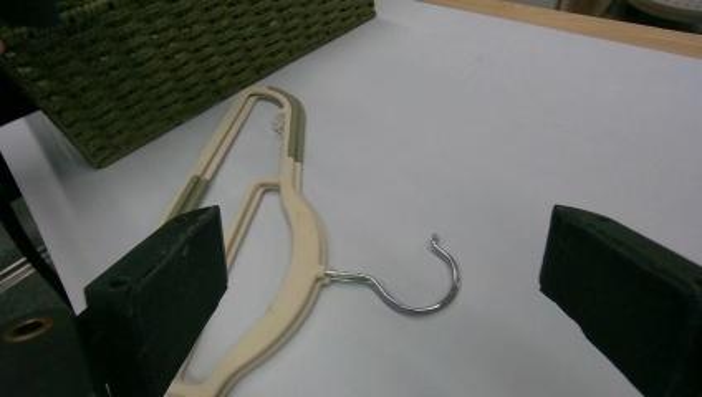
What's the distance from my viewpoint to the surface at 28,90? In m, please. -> Close to 0.273 meters.
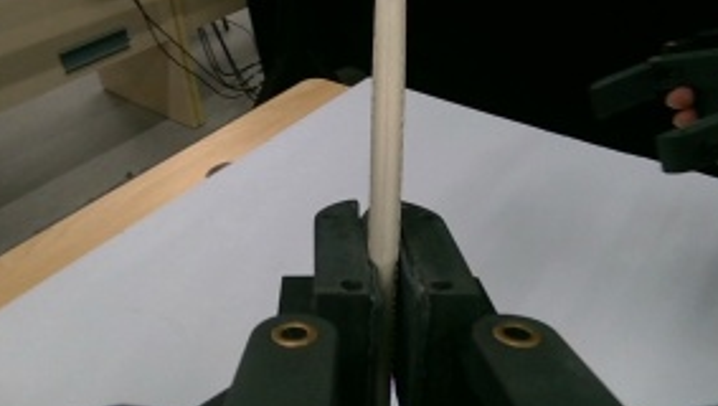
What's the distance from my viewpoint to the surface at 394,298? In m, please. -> Close to 0.092 meters.
